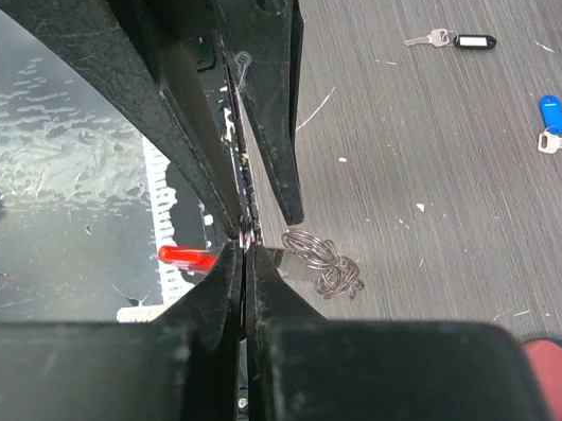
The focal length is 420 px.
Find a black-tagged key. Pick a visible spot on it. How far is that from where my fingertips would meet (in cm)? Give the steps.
Where the fingertips would meet: pixel (244, 252), depth ≈ 14.9 cm
Black-tagged key: pixel (462, 40), depth ≈ 50.0 cm
Ahead = object depth - fingertip depth = 50.0 - 14.9 = 35.1 cm
Right of the fingertips ≈ 25.9 cm
Down from the fingertips ≈ -21.3 cm
Total distance = sqrt(ahead^2 + right^2 + down^2) = sqrt(35.1^2 + 25.9^2 + (-21.3)^2) = 48.5 cm
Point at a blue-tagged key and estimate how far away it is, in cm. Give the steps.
Location: (549, 104)
Edge pixels: (546, 95), (559, 133)
Size in the image = sqrt((559 - 546)^2 + (133 - 95)^2) = 40 px
Physical size ≈ 4.7 cm
Distance = focal length * physical size / size in the image = 420 * 4.7 / 40 = 49.4 cm
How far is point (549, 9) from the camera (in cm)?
49.2
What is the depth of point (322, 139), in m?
0.519
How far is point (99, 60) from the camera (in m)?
0.101
